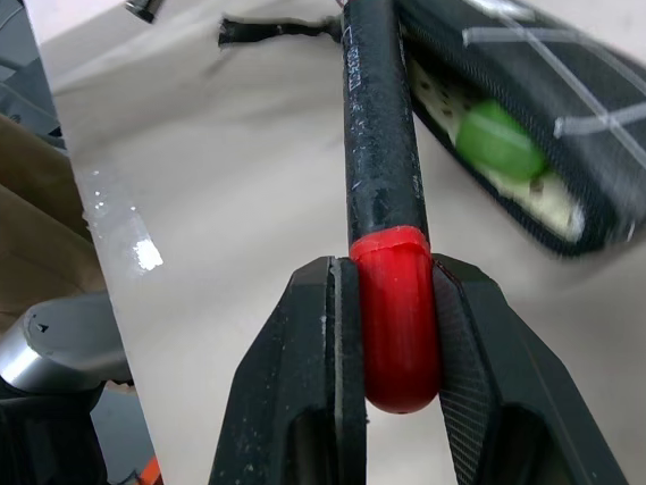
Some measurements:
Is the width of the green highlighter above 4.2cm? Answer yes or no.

no

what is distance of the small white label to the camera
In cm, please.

14.8cm

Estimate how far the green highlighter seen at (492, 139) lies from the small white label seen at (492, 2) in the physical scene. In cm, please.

5.4cm

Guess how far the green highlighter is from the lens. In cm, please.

12.8cm

